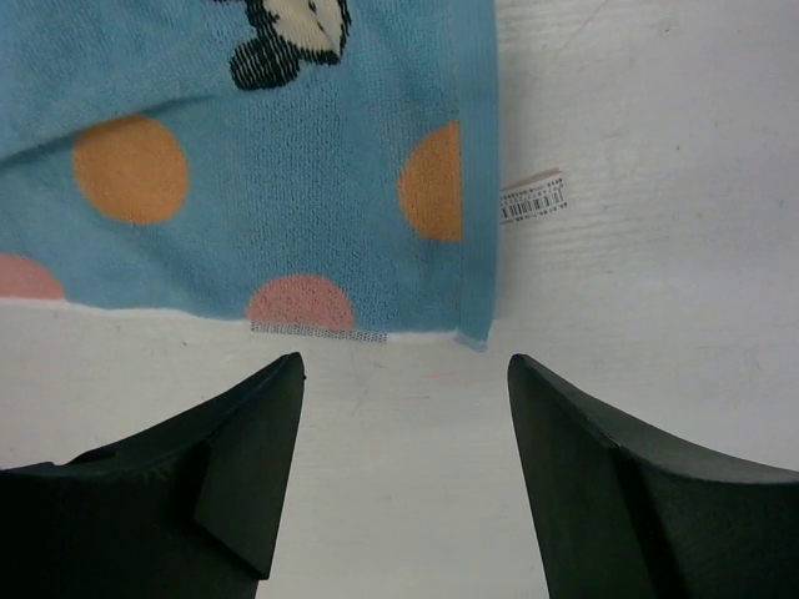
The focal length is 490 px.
- range to the light blue cartoon-print towel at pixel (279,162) from gripper tips (centimetres): 9.6
- the care label at pixel (537,196) left-right relation to gripper: right
- the care label at pixel (537,196) approach depth from the gripper tips (centimetres): 6.9
